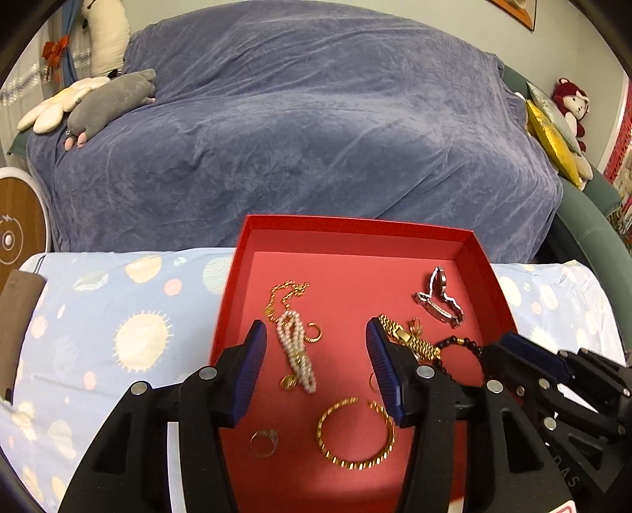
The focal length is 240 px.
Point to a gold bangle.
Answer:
(356,433)

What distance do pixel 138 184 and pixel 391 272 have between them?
0.720 metres

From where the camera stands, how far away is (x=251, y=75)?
691 millimetres

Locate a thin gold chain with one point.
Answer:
(286,293)

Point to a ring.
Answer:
(264, 441)

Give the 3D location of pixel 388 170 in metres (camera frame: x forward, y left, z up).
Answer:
(0.592, -0.186, 0.250)

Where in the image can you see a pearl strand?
(296, 351)

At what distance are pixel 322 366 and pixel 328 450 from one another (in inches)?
2.71

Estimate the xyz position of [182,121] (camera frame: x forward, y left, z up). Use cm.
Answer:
(52.8, 38.2, 40.9)

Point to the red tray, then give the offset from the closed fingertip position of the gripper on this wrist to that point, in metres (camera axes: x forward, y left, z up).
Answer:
(356, 233), offset (0.104, -0.038, 0.066)

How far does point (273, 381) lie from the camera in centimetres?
17.1

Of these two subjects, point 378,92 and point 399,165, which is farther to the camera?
point 378,92

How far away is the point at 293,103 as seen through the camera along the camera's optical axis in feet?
1.943

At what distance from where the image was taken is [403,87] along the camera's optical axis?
2.417 feet

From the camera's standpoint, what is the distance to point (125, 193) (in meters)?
0.560

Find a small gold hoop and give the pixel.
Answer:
(314, 332)

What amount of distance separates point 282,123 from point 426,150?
38.9cm

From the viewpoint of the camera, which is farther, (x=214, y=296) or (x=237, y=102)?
(x=237, y=102)

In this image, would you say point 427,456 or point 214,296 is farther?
point 214,296

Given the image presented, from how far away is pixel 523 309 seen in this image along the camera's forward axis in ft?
0.757

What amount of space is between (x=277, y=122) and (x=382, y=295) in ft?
1.706

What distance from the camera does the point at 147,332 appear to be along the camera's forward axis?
0.181 m

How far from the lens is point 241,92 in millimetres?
693
